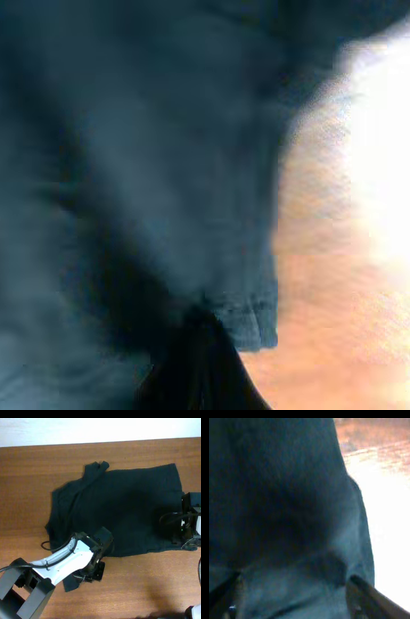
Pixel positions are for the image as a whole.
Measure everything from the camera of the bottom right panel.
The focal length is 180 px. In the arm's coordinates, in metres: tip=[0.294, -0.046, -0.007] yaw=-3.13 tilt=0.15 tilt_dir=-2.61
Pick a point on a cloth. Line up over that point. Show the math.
Cloth: pixel (285, 530)
Going straight down, the gripper lands at: (293, 578)
Error right in the picture ≈ -0.004 m
Error up in the picture ≈ 0.028 m
Picture right, in the arm's axes = (cos(yaw), sin(yaw)) = (cos(-3.13), sin(-3.13)) = (-1.000, -0.012)
Picture up, in the arm's axes = (-sin(yaw), cos(yaw)) = (0.012, -1.000)
Move = error right × picture right + error up × picture up = -0.004 × (-1.000, -0.012) + 0.028 × (0.012, -1.000) = (0.004, -0.028) m
Target = tip + move = (0.294, -0.046) + (0.004, -0.028) = (0.298, -0.074) m
Distance to move = √(0.004² + (-0.028)²) = 0.028 m
Lined up to begin with (within 0.02 m)? 0.028 ≥ 0.02, so no
